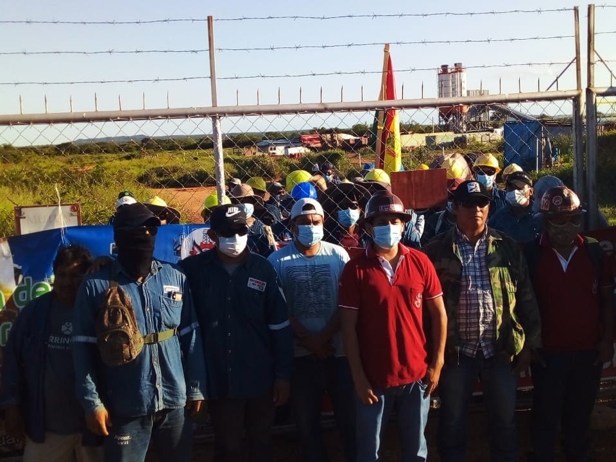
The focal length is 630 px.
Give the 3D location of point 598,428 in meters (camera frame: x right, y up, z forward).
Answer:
(2.33, -1.59, 5.01)

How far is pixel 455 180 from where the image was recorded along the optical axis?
619 cm

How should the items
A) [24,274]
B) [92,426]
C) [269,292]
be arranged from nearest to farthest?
[92,426]
[269,292]
[24,274]

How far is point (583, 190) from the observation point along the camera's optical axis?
5.01 metres

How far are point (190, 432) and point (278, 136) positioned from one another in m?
2.87

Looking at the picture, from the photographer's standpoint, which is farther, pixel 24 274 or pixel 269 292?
pixel 24 274

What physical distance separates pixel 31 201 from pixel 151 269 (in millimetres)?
10654

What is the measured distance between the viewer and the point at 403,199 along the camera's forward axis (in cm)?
486

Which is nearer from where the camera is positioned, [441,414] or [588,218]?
[441,414]

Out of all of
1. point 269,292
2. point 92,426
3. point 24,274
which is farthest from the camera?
point 24,274

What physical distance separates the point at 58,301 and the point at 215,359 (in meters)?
0.94

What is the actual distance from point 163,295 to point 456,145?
6246 millimetres

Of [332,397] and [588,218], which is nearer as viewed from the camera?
[332,397]

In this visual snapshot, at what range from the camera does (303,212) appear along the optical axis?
4064 millimetres

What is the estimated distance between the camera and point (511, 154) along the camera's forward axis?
424 inches

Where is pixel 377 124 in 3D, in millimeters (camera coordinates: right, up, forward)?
(615, 938, 5545)

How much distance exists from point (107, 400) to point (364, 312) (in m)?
1.46

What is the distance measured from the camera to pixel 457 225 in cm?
404

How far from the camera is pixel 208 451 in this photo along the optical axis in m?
4.85

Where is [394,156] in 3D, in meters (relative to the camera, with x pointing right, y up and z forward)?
(0.84, 0.72, 6.06)

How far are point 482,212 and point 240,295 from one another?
62.6 inches

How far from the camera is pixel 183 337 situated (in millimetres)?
3528

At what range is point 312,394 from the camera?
4.06 metres
